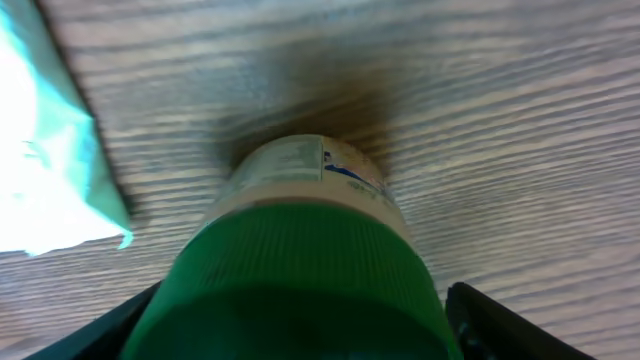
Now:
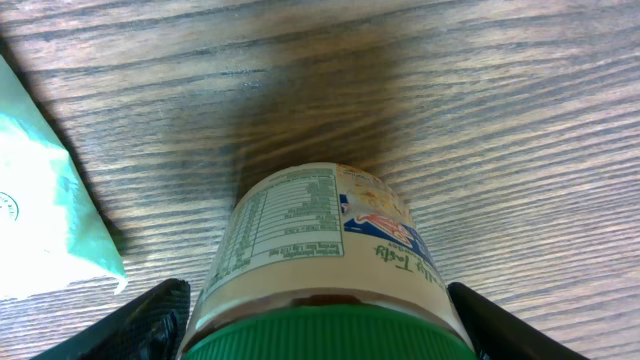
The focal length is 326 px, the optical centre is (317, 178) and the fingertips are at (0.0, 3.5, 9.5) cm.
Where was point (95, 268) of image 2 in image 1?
[105, 219]
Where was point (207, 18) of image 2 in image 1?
[216, 7]
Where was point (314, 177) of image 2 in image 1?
[305, 141]
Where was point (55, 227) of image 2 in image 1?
[74, 179]
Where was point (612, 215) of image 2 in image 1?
[571, 195]
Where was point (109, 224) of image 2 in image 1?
[119, 188]
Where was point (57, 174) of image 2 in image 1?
[80, 136]
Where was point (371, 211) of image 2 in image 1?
[349, 164]
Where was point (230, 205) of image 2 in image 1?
[227, 173]
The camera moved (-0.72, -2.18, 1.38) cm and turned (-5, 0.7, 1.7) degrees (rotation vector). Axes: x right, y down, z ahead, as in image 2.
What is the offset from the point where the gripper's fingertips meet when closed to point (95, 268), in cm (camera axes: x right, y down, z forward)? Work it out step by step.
Match in image 1: (105, 219)
Lens distortion: small
With the camera's turn undone = (105, 219) rotated by (5, -0.7, -1.7) degrees = (102, 197)
Shift in y = 197 - 268 = -71 px
Pixels from centre = 197 - 178 = 19 px
Depth = (focal length · move down - pixels from centre · move ahead) / shift = (326 · (-2.18) - 19 · 1.38) / (-71) = (-710.68 - 26.22) / (-71) = -736.9 / (-71) = 10.4 cm
Right of the camera = (x - centre x) · depth / focal length = (95 - 317) · 10.4 / 326 = -7.1 cm
Down from the camera = (y - centre y) · depth / focal length = (268 - 178) · 10.4 / 326 = 2.9 cm
Offset = (right, down, depth) - fingertips = (-7.1, 2.9, 10.4) - (0.0, 3.5, 9.5) = (-7.1, -0.6, 0.9) cm
Would closing now pinch that exact spot? no
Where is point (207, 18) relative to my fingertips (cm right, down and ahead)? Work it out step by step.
Match in image 1: (216, 7)
Lens distortion: small
With the camera's turn undone = (216, 7) rotated by (5, -0.7, -1.7) degrees = (200, -29)
Shift in y = -29 - 18 = -47 px
Pixels from centre = -29 - 178 = -207 px
Depth = (focal length · move down - pixels from centre · move ahead) / shift = (326 · (-2.18) - (-207) · 1.38) / (-47) = (-710.68 - (-285.66)) / (-47) = -425.02 / (-47) = 9.0 cm
Right of the camera = (x - centre x) · depth / focal length = (207 - 317) · 9.0 / 326 = -3.0 cm
Down from the camera = (y - centre y) · depth / focal length = (18 - 178) · 9.0 / 326 = -4.4 cm
Offset = (right, down, depth) - fingertips = (-3.0, -4.4, 9.0) - (0.0, 3.5, 9.5) = (-3.0, -7.9, -0.5) cm
Would closing now pinch that exact spot? no
